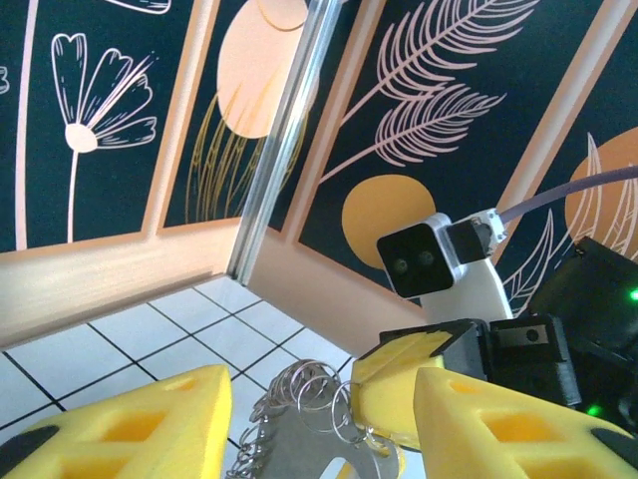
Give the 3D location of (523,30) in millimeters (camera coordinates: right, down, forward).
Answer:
(311, -317, 586)

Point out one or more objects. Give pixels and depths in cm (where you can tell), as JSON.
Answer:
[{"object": "keyring", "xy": [299, 424]}, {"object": "aluminium post", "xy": [284, 140], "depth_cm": 76.0}]

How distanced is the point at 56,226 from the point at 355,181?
47.9 centimetres

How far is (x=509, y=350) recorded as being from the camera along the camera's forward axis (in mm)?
202

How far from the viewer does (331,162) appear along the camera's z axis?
753mm

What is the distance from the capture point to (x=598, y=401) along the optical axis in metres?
0.243

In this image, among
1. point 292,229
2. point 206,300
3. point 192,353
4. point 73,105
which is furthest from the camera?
point 292,229

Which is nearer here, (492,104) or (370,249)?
(492,104)

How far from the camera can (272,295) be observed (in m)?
0.854

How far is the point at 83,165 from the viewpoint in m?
0.461

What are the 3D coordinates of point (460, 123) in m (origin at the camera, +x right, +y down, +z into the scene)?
(0.235, -0.194, 0.645)

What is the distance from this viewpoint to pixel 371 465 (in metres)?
0.155

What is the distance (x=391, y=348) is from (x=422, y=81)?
0.580 m

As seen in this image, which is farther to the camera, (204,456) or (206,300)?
(206,300)

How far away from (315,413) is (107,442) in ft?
0.377

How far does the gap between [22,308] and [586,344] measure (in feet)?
1.872

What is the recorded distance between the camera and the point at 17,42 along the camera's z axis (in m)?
0.354

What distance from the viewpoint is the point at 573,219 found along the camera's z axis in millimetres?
596
